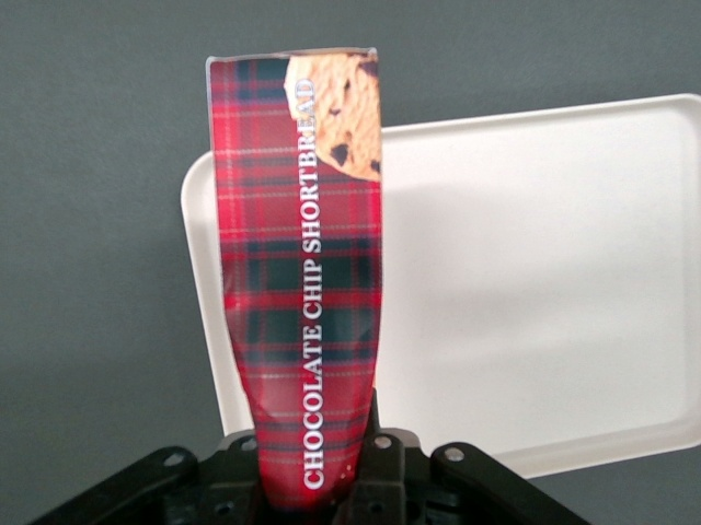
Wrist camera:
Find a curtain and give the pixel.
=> Not found
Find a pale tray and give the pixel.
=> <525, 273>
